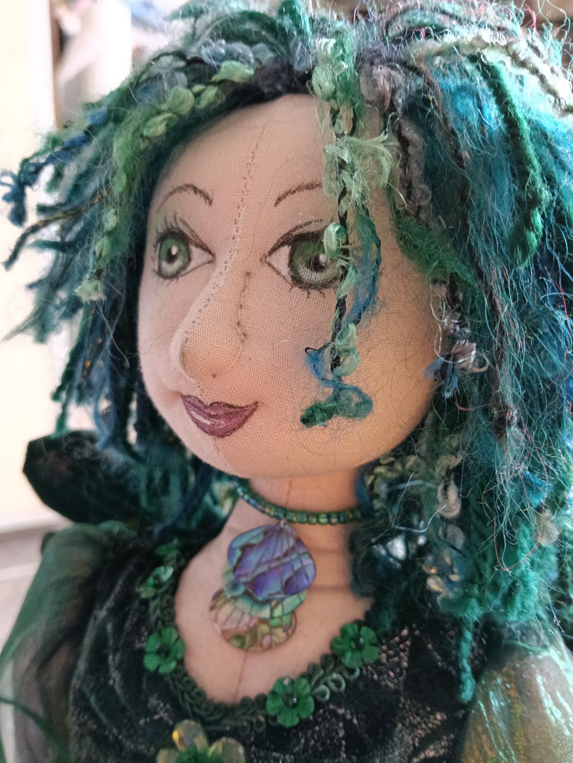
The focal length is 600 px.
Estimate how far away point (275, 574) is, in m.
0.16
